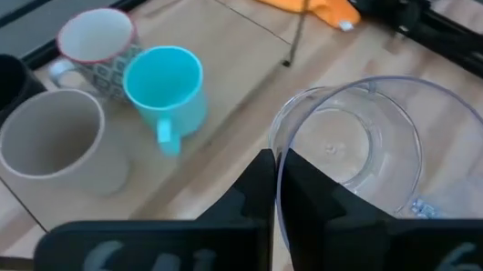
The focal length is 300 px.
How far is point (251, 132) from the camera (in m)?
0.44
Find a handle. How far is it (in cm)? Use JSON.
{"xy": [168, 138], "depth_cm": 30.2}
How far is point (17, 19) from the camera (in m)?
1.65
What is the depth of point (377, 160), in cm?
17.4
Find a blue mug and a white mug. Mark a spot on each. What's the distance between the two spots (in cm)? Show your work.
Blue mug: at (164, 71), depth ≈ 35.9 cm
White mug: at (60, 149), depth ≈ 28.6 cm
Difference in the image plane ≈ 11.9 cm
Depth difference = 35.9 − 28.6 = 7.3 cm
Straight-line distance = √(difference in the image plane² + depth difference²) = √(11.9² + 7.3²) = 14.0 cm
